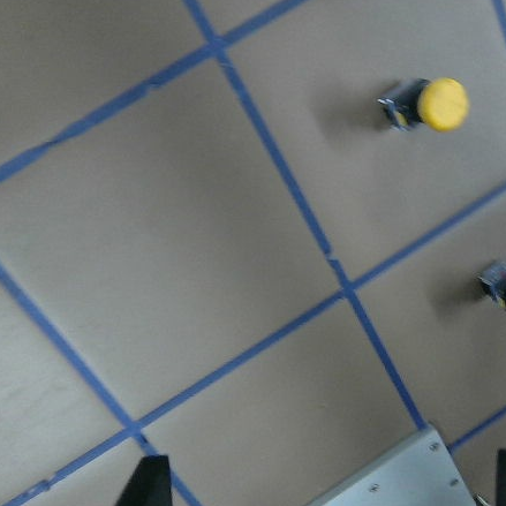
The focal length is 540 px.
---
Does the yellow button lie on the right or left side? Right
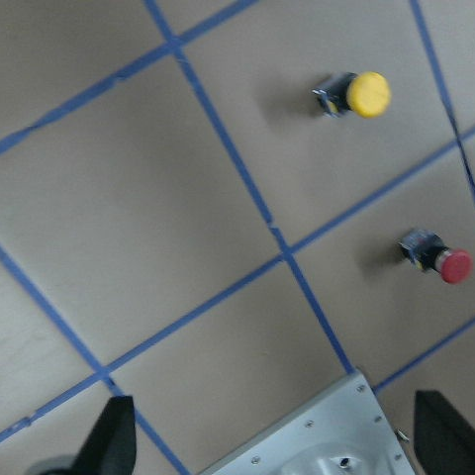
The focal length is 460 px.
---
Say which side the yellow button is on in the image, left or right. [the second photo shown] Right
